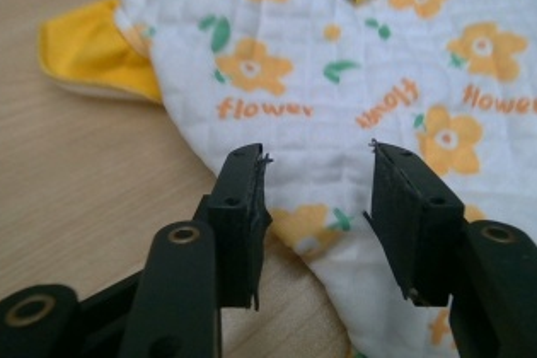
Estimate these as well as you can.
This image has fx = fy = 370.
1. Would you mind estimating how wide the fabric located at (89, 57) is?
0.038 m.
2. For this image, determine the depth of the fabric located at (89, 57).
0.150 m.
